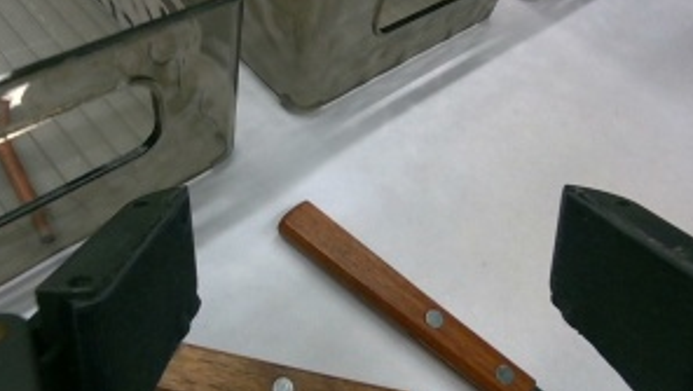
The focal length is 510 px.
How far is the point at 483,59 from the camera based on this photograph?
270mm

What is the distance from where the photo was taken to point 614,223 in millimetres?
83

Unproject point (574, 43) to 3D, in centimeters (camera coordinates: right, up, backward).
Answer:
(13.4, 8.9, -29.7)

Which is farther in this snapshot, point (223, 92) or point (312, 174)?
point (312, 174)

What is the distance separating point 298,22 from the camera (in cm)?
18.4

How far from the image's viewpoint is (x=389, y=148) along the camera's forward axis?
0.221m

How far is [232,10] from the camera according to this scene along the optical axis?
141 mm

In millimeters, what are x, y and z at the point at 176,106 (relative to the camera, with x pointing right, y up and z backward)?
(-52, 27, -153)

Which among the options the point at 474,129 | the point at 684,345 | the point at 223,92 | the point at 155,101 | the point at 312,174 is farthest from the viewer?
the point at 474,129

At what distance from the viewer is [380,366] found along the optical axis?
0.546 ft

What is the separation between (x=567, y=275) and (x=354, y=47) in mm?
140

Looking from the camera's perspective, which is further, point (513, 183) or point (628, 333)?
point (513, 183)

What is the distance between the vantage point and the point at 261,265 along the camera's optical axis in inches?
6.98

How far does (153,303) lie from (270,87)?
15.8 cm

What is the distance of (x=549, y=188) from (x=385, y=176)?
7.5 cm

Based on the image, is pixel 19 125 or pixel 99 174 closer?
pixel 19 125

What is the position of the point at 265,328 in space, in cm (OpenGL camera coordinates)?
(-2.6, -4.3, -16.5)

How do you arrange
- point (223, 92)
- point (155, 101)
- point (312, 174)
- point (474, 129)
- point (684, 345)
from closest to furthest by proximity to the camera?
point (684, 345) → point (155, 101) → point (223, 92) → point (312, 174) → point (474, 129)

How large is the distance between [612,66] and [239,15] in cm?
23.5

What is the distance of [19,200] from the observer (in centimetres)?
16.9

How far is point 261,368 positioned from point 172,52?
3.64 inches

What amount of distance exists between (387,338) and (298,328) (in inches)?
1.19

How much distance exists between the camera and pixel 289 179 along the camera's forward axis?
0.200 m
